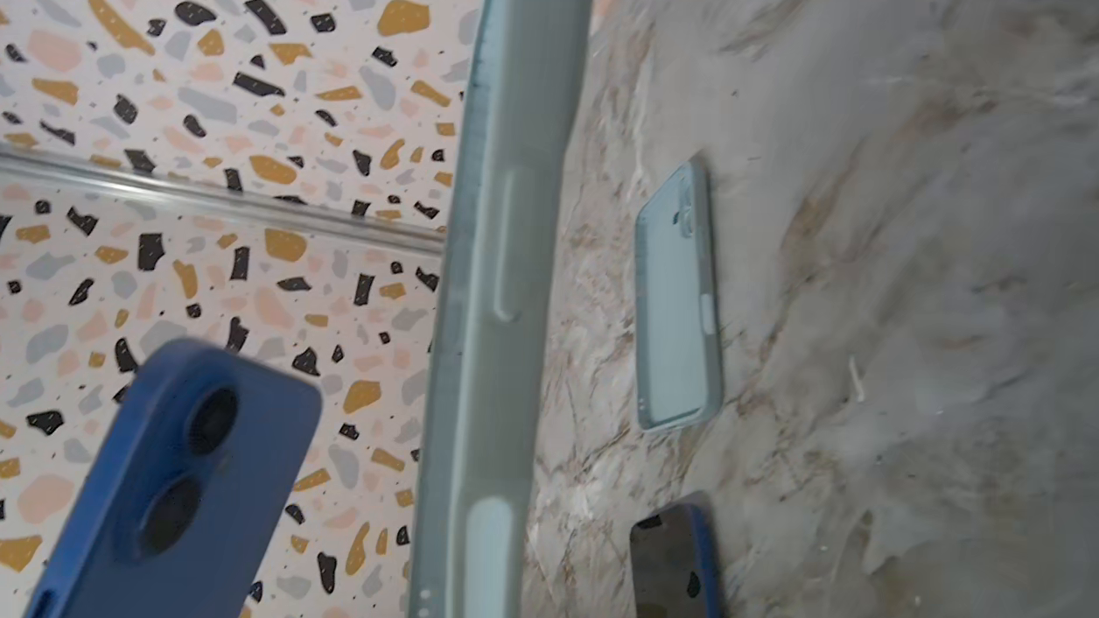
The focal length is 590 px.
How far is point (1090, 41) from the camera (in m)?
0.170
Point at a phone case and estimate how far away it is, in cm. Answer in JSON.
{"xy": [679, 356], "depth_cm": 35.1}
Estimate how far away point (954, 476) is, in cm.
19.1
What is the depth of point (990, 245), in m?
0.189
